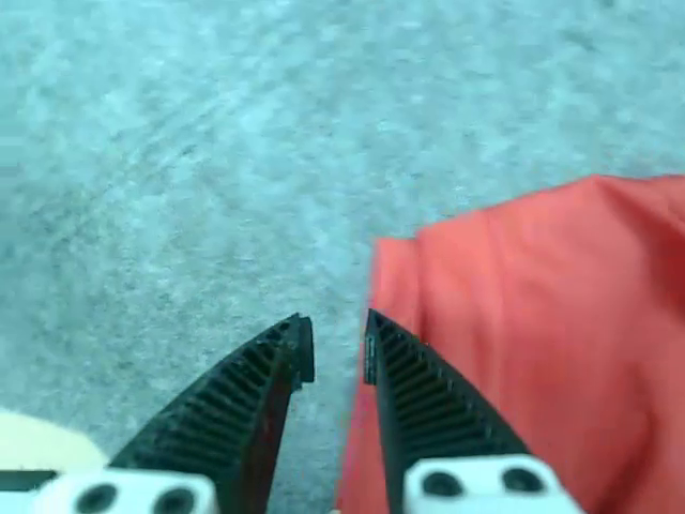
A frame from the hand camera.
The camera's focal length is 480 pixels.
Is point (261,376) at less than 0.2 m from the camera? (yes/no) Yes
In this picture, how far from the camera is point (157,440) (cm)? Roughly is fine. 9 cm from the camera.
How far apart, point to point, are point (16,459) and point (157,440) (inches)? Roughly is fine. The distance is about 6 in.
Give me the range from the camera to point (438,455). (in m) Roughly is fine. Depth: 0.08 m.
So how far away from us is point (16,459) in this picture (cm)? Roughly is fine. Somewhere near 19 cm.
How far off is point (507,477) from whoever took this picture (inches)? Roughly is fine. 3 in, roughly.
